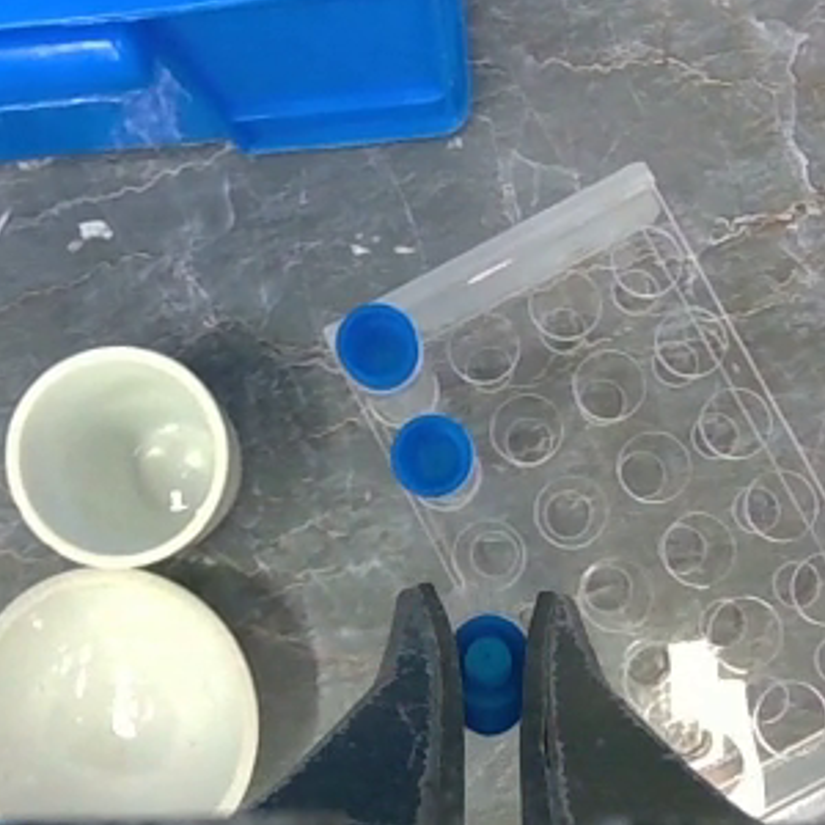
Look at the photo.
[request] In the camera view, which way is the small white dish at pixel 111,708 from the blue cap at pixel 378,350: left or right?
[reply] Left.
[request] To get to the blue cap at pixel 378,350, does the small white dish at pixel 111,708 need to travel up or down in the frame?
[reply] Up.
